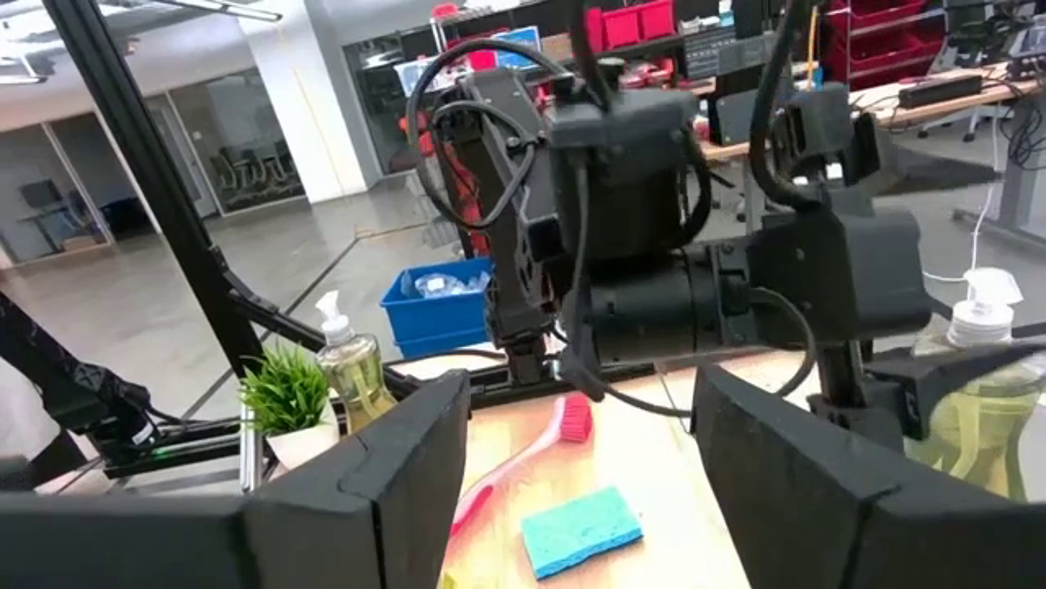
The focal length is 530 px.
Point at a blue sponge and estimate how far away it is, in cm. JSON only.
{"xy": [590, 526], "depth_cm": 48.8}
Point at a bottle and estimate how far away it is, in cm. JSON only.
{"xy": [350, 357], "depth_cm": 52.3}
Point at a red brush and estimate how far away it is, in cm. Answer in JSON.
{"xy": [567, 427], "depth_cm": 61.9}
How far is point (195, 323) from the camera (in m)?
3.681
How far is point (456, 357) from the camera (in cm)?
87.0
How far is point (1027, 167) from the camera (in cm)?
239.5
